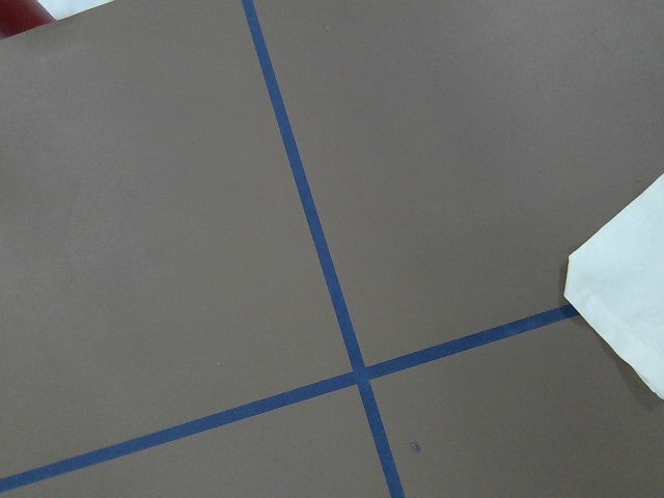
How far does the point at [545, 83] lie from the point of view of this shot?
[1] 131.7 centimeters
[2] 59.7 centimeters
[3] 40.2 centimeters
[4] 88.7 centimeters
3
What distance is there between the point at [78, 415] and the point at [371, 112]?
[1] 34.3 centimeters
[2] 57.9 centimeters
1
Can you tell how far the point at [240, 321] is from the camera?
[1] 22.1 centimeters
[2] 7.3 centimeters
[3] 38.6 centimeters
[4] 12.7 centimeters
3
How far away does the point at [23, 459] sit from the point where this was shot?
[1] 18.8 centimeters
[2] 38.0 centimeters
2
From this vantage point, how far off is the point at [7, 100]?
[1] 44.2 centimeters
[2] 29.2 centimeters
1
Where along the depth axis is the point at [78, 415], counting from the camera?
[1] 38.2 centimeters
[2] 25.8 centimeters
1
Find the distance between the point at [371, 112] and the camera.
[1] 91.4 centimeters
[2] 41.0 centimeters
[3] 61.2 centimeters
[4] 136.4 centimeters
2
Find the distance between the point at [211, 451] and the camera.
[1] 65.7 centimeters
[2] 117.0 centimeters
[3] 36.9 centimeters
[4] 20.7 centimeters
3
